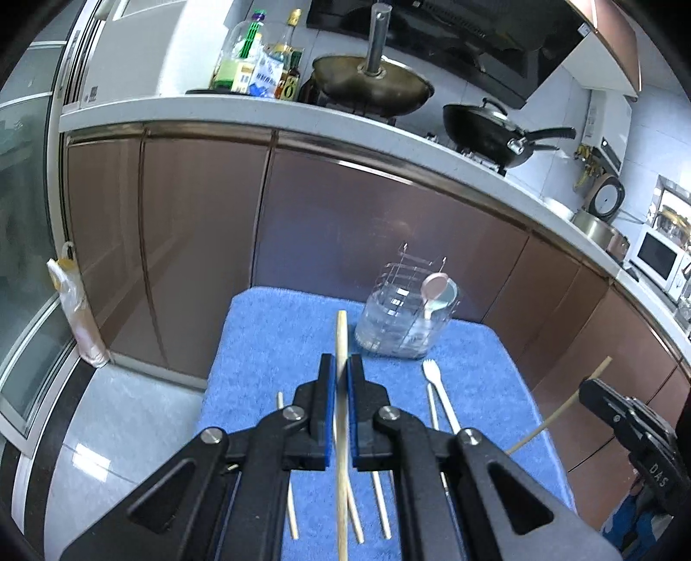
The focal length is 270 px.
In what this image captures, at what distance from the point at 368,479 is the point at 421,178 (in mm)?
450

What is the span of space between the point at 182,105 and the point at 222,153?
0.12m

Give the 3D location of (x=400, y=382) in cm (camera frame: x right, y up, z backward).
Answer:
(9.2, -14.5, -39.2)

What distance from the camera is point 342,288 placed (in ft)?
1.73

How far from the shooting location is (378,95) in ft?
1.62

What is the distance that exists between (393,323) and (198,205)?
386mm

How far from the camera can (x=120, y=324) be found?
537 millimetres

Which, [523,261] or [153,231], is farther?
[523,261]

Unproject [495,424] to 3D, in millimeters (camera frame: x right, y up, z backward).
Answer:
(255, -225, -348)

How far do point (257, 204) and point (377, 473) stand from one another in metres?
0.44

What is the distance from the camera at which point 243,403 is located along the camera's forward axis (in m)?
0.29

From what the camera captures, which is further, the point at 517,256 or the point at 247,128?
the point at 517,256

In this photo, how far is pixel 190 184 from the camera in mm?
381

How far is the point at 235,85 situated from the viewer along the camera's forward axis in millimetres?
426

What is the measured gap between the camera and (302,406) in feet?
0.28

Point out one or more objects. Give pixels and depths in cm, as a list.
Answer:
- blue towel (277,328): 42.1 cm
- utensil holder (404,321): 39.5 cm

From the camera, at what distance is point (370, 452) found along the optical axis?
0.220 ft

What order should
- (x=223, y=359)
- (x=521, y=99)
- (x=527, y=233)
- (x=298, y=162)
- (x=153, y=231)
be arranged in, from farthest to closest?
(x=521, y=99), (x=527, y=233), (x=153, y=231), (x=298, y=162), (x=223, y=359)
